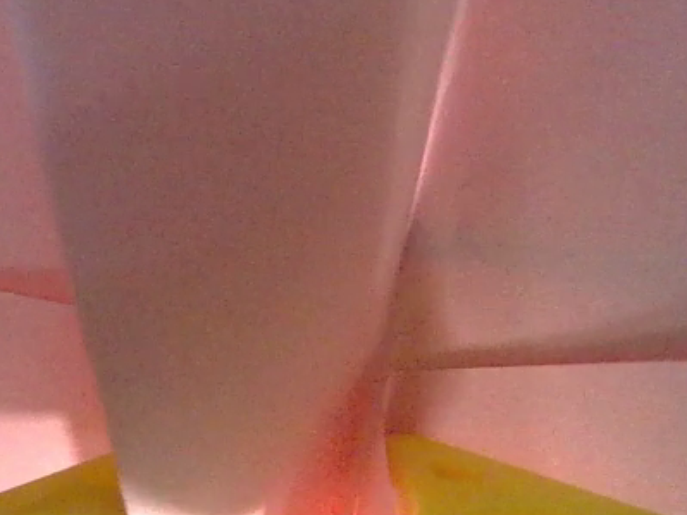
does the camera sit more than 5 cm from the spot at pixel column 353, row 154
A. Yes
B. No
A

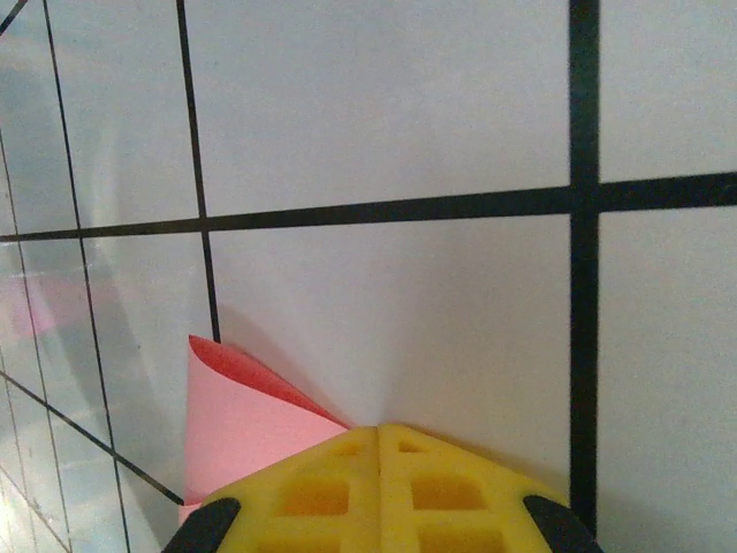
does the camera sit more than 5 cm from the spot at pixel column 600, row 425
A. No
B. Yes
B

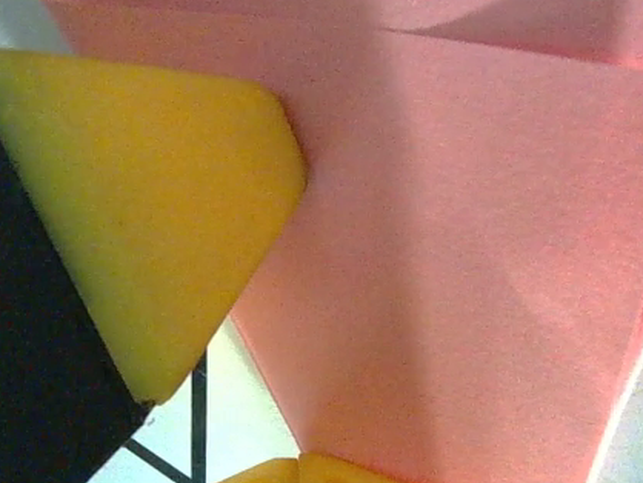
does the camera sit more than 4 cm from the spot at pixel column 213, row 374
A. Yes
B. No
A

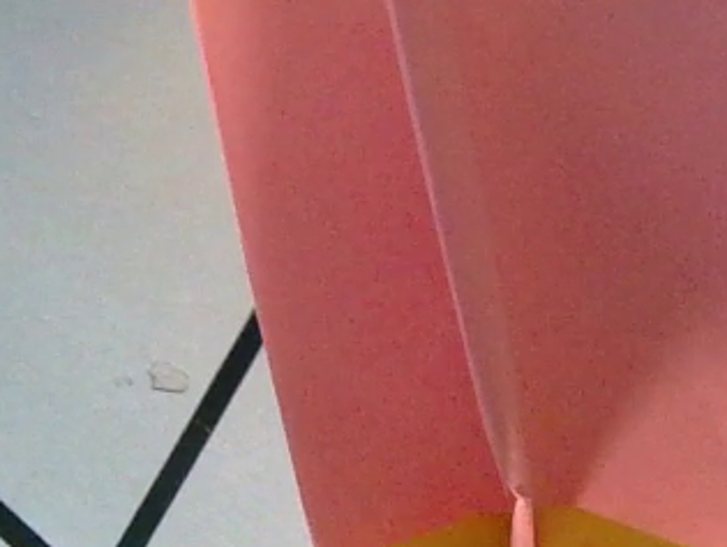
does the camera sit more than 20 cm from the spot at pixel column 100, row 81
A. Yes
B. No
B

